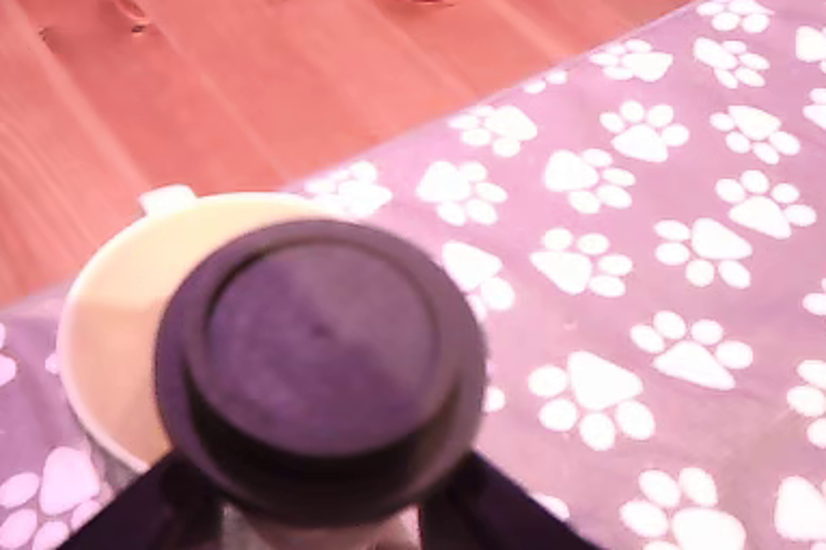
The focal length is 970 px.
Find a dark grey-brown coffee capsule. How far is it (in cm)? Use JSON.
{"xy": [318, 359], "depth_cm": 9.9}
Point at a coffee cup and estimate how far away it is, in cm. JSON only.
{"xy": [119, 337], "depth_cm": 22.6}
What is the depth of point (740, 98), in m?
0.391
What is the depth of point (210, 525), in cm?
11.3
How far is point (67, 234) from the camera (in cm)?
33.7
